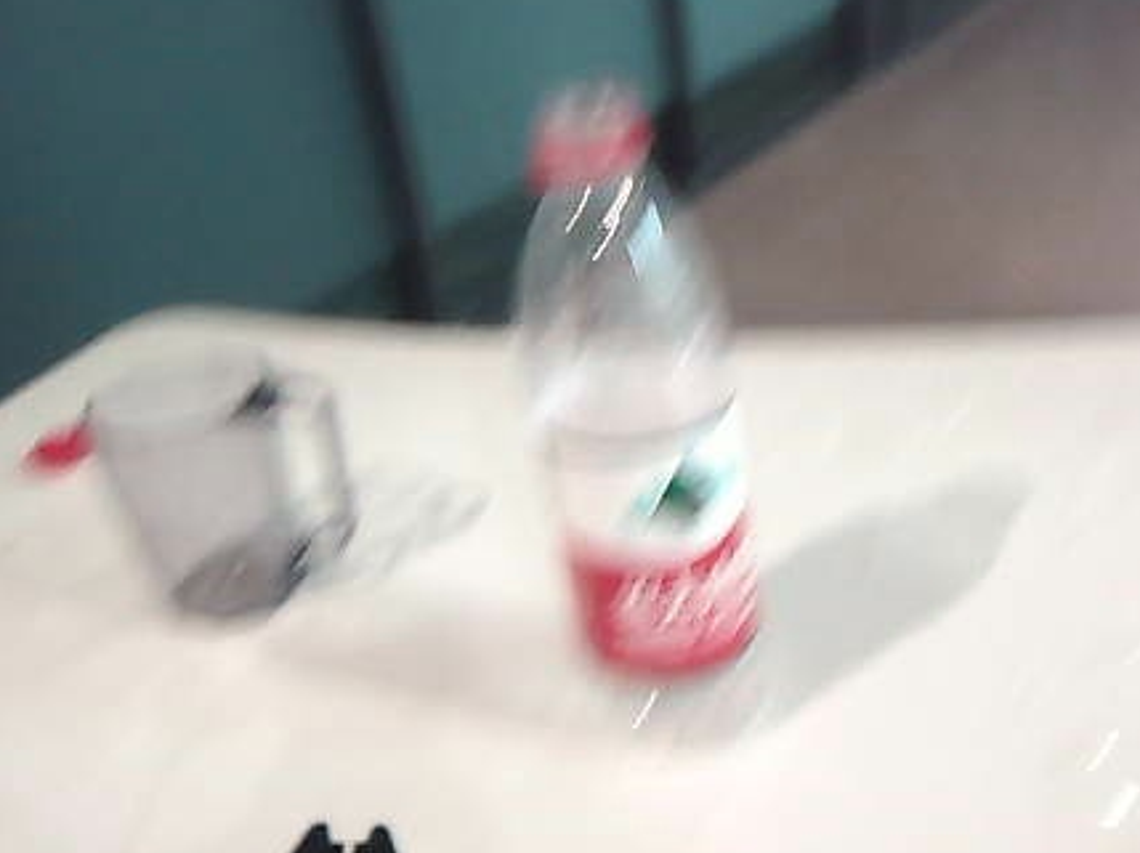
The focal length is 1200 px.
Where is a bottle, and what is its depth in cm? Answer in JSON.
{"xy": [623, 314], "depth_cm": 34.8}
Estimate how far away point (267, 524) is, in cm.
51.6
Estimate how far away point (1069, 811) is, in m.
0.366
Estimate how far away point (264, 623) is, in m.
0.531
